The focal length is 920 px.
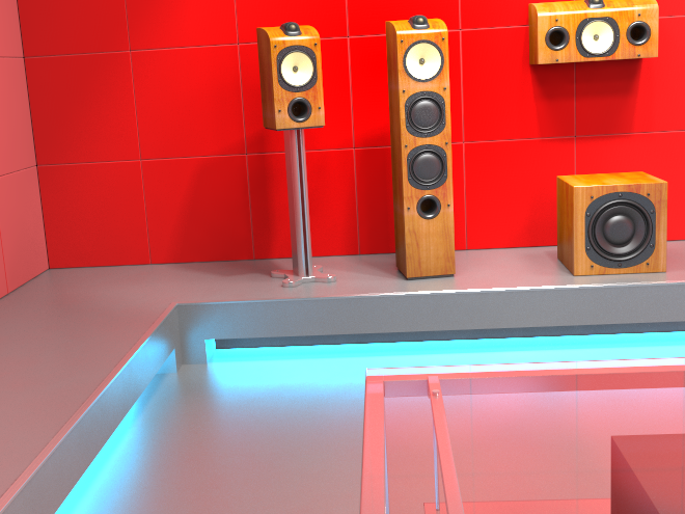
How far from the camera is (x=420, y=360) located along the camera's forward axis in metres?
3.54

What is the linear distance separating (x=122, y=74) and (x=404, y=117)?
140 centimetres

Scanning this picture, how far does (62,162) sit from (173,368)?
1333 mm

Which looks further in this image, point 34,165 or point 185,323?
point 34,165

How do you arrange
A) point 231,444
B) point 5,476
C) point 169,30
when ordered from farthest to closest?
point 169,30 > point 231,444 > point 5,476

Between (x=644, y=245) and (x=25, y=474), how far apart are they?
252 cm

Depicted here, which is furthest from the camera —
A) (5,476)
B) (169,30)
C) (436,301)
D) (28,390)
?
(169,30)

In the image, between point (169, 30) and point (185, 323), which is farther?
point (169, 30)

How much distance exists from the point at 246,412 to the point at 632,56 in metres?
2.20

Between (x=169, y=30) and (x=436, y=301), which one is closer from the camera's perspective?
(x=436, y=301)

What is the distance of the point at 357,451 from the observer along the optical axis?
2.74 m

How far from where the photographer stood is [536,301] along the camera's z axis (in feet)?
11.6

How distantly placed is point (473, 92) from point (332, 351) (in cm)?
136

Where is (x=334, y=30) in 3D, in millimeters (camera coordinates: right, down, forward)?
(-35, -1015, 4127)

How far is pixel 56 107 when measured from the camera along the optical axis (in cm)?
425

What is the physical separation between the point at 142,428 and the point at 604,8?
2506 millimetres

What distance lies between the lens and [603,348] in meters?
3.58

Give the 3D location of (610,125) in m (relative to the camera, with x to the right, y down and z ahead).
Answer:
(1.20, -0.59, 4.16)

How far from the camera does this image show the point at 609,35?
3.87 meters

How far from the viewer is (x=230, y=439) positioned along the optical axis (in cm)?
287

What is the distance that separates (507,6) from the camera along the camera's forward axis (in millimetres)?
4077

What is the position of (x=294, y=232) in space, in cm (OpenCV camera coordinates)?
(-20, -10, 384)

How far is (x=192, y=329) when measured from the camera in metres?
3.61
